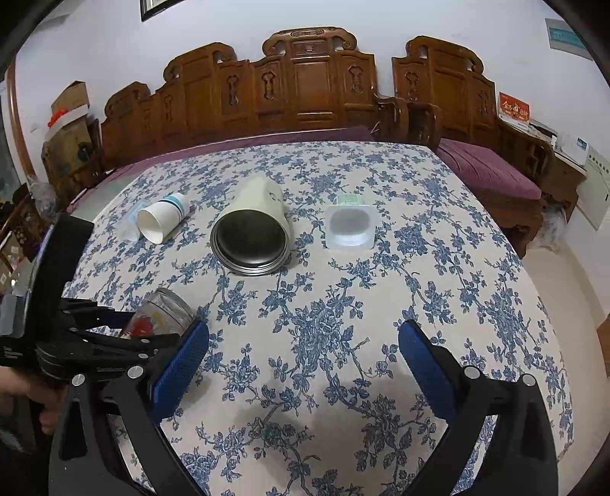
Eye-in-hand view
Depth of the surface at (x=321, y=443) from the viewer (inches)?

5.8 in

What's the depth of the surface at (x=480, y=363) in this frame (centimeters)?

17.0 cm

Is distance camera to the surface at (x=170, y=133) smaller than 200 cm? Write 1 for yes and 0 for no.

1

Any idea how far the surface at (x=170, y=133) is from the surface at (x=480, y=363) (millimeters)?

1780 mm

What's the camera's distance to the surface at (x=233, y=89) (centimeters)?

107.5 cm

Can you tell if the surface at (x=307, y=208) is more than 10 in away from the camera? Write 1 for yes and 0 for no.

1

